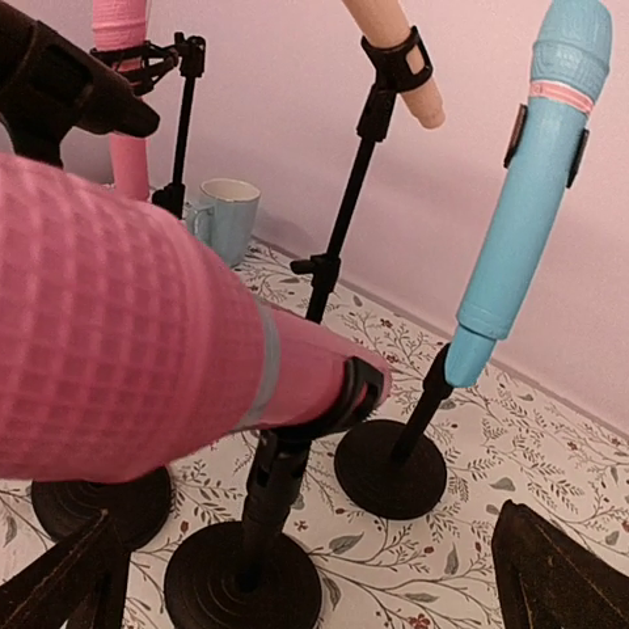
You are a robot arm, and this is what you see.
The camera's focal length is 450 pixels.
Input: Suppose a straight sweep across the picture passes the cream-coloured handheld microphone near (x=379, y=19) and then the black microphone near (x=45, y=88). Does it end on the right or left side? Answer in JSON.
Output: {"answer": "left"}
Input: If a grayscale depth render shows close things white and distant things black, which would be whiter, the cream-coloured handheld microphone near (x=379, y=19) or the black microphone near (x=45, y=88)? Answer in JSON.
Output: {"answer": "the black microphone"}
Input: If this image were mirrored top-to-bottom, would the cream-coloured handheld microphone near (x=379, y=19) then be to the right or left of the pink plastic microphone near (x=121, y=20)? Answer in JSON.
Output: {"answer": "right"}
